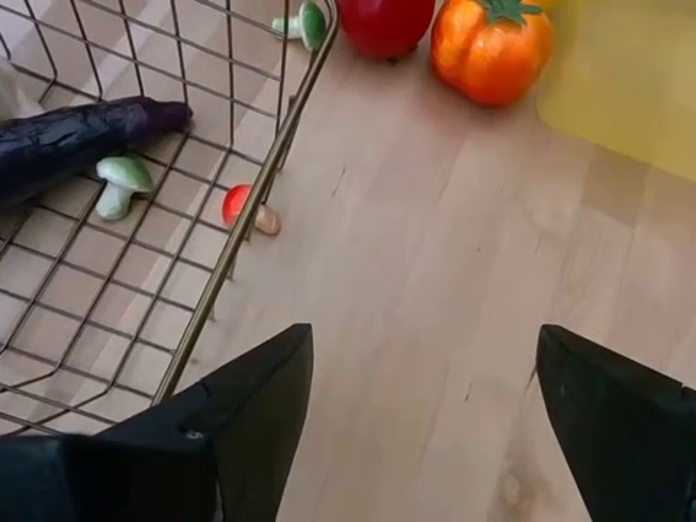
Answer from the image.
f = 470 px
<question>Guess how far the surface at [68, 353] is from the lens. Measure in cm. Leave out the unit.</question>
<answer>26.5</answer>
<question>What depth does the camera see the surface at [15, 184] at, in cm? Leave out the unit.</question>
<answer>25.4</answer>
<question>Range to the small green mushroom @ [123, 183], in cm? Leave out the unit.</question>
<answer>27.2</answer>
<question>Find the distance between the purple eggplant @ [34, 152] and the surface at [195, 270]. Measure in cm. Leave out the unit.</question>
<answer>9.9</answer>
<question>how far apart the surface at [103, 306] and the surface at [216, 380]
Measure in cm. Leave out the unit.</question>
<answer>22.9</answer>
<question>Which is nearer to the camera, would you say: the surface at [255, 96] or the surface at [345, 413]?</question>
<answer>surface at [345, 413]</answer>
